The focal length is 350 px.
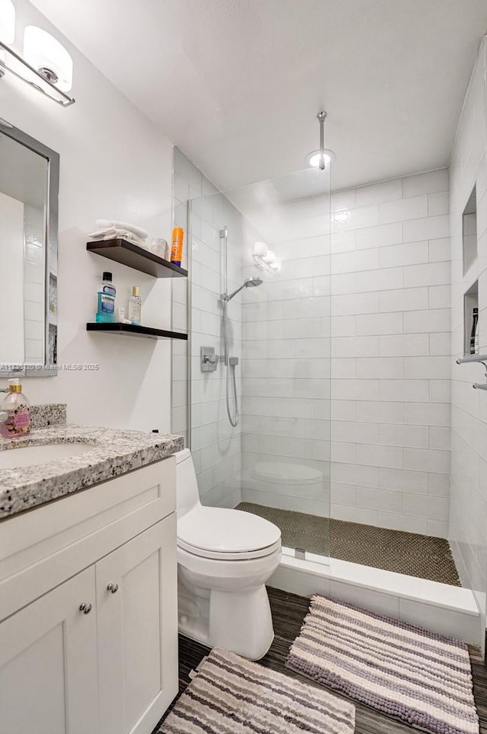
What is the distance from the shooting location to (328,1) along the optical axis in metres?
1.27

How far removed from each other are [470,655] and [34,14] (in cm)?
297

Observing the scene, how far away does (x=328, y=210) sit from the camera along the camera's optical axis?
1919 mm

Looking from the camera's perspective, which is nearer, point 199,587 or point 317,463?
point 199,587

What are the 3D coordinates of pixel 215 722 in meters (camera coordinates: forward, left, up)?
(1.13, 0.09, -1.15)

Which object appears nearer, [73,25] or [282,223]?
[73,25]

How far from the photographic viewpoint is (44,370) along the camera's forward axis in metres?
1.27

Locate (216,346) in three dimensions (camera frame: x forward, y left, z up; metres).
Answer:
(2.21, 0.17, 0.13)

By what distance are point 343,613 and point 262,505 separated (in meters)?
0.67

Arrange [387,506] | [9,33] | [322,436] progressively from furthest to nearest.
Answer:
1. [387,506]
2. [322,436]
3. [9,33]

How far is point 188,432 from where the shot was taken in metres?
2.18

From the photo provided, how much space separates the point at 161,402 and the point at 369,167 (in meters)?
2.03

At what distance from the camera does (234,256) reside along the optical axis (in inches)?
84.6

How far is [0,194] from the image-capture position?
114 centimetres

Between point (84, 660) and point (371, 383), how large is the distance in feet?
7.34

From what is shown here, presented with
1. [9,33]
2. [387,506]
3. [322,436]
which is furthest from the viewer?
[387,506]

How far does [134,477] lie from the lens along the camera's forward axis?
940 mm

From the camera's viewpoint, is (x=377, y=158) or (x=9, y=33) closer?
(x=9, y=33)

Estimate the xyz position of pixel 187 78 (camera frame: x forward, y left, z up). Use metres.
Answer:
(1.62, 0.26, 1.33)

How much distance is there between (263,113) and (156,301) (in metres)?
1.12

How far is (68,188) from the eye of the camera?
4.56 feet

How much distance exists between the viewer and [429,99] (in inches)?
68.1

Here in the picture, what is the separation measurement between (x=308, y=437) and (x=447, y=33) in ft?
6.12
